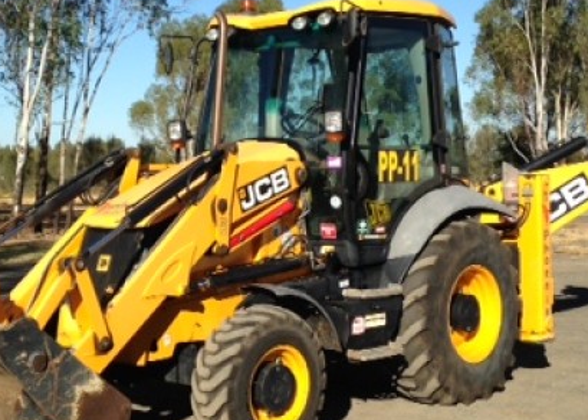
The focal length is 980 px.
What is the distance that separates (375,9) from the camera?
22.4 ft

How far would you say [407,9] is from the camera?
23.1 ft

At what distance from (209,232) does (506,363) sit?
2.82 meters

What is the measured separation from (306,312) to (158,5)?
22.8m

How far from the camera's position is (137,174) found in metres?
6.91

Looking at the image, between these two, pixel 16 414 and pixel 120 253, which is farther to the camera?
pixel 120 253

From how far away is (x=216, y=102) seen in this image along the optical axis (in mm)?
6957

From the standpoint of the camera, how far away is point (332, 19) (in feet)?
21.3

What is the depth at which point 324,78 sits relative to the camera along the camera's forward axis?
6.77 m

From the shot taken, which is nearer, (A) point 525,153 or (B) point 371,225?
(B) point 371,225

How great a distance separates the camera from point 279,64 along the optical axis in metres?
6.92

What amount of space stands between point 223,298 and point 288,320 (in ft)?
1.61

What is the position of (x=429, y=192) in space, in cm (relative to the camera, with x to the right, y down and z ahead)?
(99, -13, 725)

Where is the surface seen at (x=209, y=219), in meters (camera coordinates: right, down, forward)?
(-0.50, 0.05, 5.81)

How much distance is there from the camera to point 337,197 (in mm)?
6561

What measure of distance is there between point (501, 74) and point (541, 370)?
125 feet

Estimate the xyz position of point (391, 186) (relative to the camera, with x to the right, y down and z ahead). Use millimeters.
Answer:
(692, -169, 6985)

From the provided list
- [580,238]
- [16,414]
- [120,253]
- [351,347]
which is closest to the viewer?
[16,414]

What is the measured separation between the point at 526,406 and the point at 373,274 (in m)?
1.50

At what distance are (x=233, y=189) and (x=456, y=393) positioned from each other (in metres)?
2.27

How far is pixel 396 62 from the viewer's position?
7.05 metres

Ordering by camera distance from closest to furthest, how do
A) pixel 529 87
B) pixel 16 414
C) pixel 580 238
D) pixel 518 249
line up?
pixel 16 414 < pixel 518 249 < pixel 580 238 < pixel 529 87
